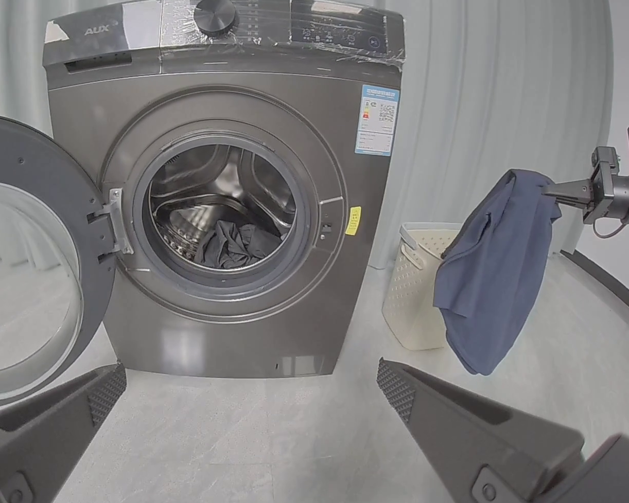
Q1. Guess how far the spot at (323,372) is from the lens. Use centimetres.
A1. Depth: 70.7 centimetres.

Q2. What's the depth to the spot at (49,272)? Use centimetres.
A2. The spot at (49,272) sits about 25.6 centimetres away.

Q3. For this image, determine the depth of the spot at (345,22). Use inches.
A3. I'd estimate 12.5 inches.

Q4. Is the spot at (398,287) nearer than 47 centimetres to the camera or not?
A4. No.

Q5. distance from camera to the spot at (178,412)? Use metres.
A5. Somewhere near 0.542 metres.

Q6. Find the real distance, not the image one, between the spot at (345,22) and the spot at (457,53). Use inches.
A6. ~33.9 inches

